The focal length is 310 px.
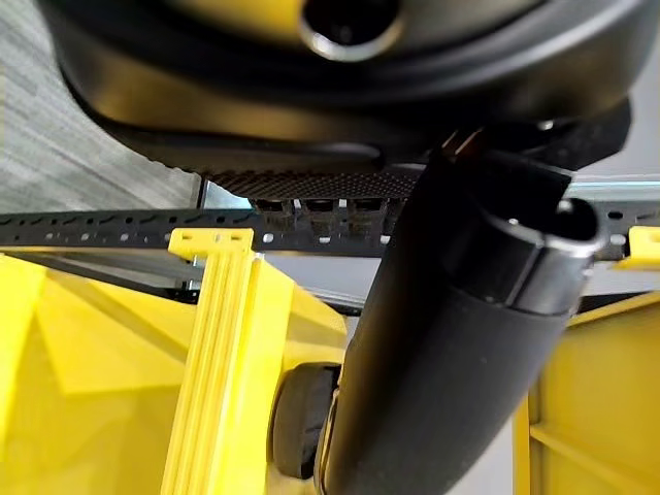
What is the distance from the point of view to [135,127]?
5.8cm

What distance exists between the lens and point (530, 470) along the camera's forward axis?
0.572 meters

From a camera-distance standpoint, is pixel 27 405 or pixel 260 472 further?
pixel 27 405

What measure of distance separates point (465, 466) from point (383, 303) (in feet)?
0.151

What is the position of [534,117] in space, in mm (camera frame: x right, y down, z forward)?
(31, -24, 50)

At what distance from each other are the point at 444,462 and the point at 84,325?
625 mm

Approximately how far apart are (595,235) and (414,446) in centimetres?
6.0

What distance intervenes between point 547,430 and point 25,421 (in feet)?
2.691

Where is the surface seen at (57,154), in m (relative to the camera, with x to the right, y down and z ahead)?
(-0.581, -0.221, 0.609)

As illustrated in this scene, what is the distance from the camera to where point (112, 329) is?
553 millimetres

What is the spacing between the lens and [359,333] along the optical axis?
0.080m

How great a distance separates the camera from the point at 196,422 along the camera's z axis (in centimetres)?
26.9

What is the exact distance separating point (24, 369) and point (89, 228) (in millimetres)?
255

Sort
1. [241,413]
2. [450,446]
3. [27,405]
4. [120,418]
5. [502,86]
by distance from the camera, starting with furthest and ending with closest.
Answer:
1. [120,418]
2. [27,405]
3. [241,413]
4. [450,446]
5. [502,86]

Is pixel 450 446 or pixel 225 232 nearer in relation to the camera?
pixel 450 446

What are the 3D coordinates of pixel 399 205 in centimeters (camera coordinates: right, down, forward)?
(2.3, -2.5, 13.5)

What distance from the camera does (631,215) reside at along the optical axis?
0.884 ft

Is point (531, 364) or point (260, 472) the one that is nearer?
point (531, 364)

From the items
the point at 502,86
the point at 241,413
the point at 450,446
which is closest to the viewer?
the point at 502,86

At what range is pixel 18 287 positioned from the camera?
0.413 meters

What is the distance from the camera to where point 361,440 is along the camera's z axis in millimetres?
80

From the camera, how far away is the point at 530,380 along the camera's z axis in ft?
0.216

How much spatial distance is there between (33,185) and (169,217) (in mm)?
476
